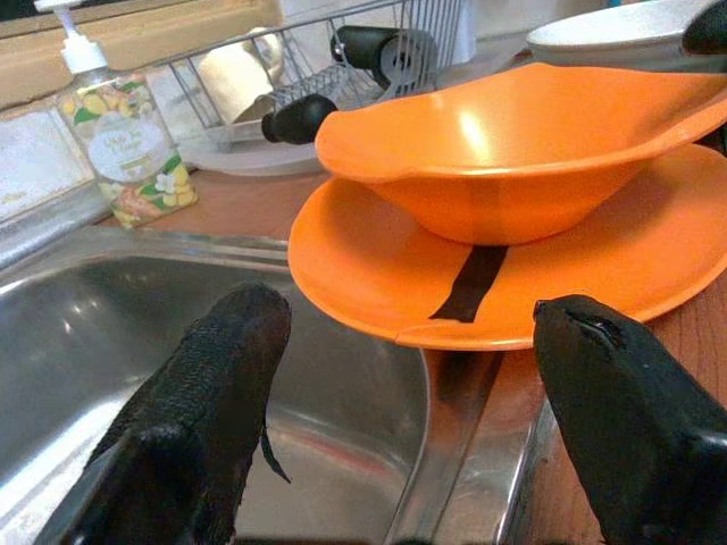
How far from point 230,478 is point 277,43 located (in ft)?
1.71

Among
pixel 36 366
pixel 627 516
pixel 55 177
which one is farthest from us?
pixel 55 177

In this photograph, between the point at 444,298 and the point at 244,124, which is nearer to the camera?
the point at 444,298

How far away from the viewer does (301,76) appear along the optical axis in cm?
73.8

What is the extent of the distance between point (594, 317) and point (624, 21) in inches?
17.50

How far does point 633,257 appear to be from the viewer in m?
0.19

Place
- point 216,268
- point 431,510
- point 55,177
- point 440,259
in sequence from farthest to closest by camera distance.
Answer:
1. point 55,177
2. point 216,268
3. point 440,259
4. point 431,510

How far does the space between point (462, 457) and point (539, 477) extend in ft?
0.08

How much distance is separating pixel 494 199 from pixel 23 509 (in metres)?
0.42

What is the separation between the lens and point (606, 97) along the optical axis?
262mm

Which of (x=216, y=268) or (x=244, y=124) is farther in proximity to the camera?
(x=244, y=124)

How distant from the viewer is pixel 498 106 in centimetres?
30.5

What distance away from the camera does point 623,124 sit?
0.799 ft

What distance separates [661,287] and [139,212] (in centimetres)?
40.4

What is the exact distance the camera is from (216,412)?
0.208ft

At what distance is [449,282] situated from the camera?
210 mm

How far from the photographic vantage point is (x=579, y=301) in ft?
0.30

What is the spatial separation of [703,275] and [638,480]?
13.3cm

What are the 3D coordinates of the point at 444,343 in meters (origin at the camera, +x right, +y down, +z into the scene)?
(0.026, 0.023, 0.152)

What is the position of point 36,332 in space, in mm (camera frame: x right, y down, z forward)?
(-266, 47, 365)

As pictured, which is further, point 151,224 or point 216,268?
point 151,224

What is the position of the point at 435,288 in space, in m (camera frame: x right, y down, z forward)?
(0.031, 0.007, 0.207)

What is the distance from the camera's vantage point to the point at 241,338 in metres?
0.07
